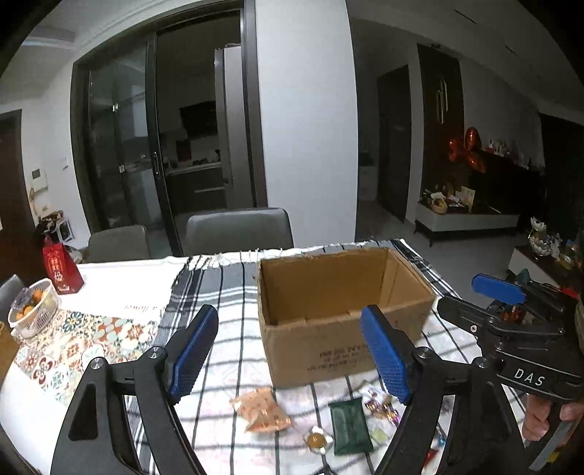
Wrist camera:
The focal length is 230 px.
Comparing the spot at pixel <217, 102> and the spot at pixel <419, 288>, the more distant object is the spot at pixel <217, 102>.
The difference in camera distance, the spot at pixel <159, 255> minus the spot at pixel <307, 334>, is 1.44 metres.
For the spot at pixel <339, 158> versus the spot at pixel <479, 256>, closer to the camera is the spot at pixel <339, 158>.
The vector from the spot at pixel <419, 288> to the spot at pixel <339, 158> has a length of 1.20 metres.
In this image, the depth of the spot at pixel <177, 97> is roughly 2.63 metres.
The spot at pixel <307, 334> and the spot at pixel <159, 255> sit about 1.82 metres from each other.
